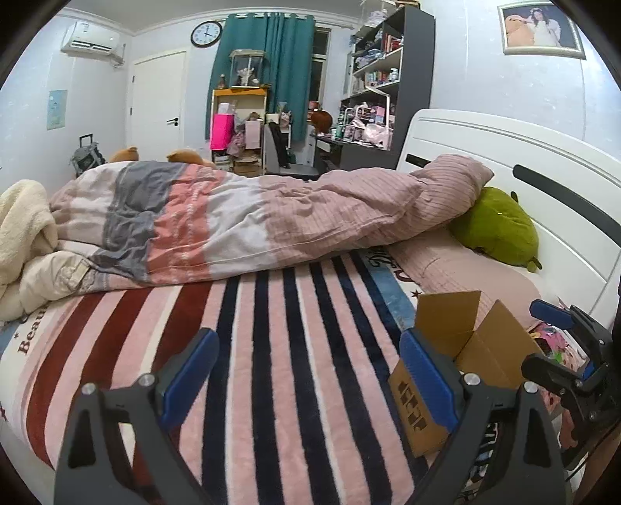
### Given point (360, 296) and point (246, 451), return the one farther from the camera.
Point (360, 296).

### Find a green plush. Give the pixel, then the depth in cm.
(497, 229), 53.6 centimeters

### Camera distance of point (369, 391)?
33.4 centimeters.

